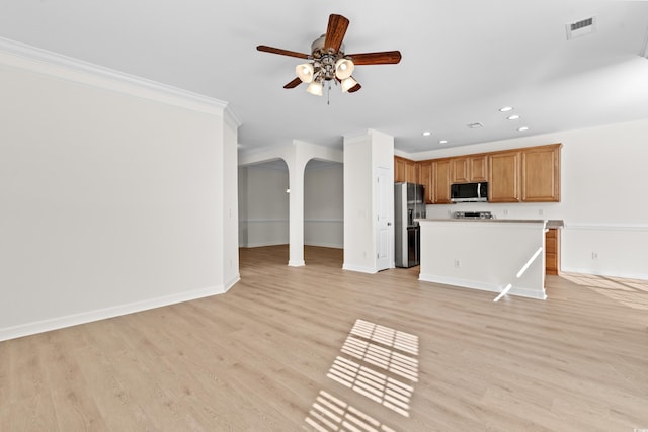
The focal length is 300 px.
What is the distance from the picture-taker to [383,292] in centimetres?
421

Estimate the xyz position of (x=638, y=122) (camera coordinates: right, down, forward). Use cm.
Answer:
(531, -157, 499)

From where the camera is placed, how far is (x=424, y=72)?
3.26m

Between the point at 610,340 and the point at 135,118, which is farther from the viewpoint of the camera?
the point at 135,118

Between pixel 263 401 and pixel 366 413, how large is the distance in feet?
2.02

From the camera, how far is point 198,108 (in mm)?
3984

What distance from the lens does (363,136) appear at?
571cm

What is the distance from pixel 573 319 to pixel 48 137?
567 cm

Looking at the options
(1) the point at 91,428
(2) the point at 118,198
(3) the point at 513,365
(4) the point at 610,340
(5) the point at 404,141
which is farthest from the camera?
(5) the point at 404,141

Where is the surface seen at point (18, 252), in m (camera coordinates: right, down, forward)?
(-2.84, 0.34, 2.75)

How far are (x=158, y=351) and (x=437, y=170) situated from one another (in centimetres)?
653

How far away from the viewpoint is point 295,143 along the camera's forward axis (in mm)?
6320

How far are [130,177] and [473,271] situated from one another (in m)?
4.77

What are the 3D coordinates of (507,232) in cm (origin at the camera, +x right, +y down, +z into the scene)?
(257, 23, 414)

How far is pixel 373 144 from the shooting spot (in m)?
5.61

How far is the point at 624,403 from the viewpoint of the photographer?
175cm

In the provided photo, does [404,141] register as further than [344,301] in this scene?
Yes

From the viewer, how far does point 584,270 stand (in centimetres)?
542

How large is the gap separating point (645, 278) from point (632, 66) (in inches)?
150

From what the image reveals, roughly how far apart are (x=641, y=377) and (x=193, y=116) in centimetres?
499

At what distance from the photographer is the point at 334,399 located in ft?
5.94

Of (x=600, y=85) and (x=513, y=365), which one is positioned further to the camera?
(x=600, y=85)

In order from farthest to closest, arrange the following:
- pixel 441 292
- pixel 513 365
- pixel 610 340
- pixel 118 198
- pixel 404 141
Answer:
pixel 404 141 → pixel 441 292 → pixel 118 198 → pixel 610 340 → pixel 513 365
